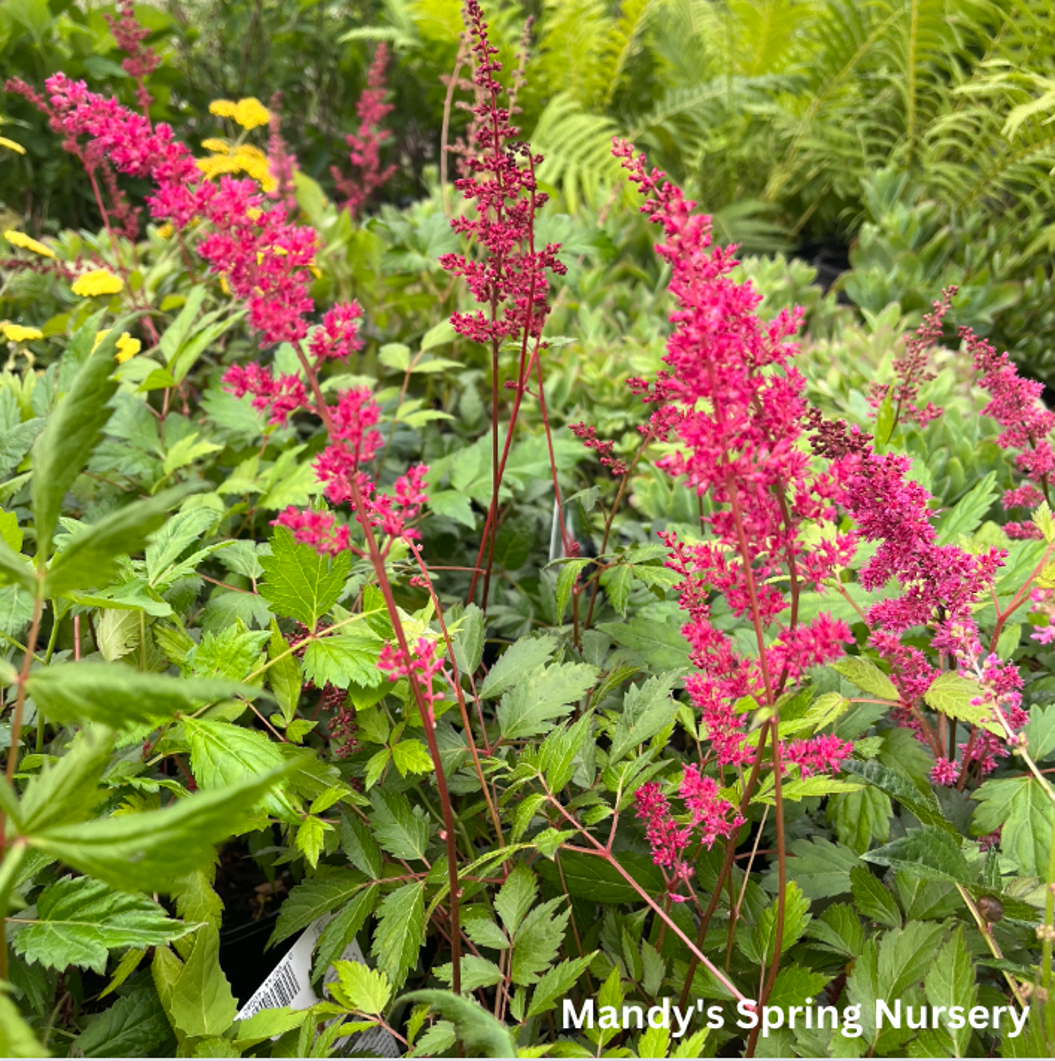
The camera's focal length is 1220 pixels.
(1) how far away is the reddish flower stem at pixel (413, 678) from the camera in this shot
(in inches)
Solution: Maybe 17.2 inches.
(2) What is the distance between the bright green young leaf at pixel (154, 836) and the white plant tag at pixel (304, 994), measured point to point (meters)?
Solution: They're about 0.227 meters apart.
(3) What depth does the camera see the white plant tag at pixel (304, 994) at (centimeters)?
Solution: The white plant tag at pixel (304, 994) sits about 55.9 centimeters away.
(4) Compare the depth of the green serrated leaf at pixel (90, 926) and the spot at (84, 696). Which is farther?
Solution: The green serrated leaf at pixel (90, 926) is farther.
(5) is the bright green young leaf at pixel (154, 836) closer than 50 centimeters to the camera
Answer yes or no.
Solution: Yes.
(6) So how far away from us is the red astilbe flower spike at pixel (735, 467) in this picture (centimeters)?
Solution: About 42.3 centimeters from the camera.
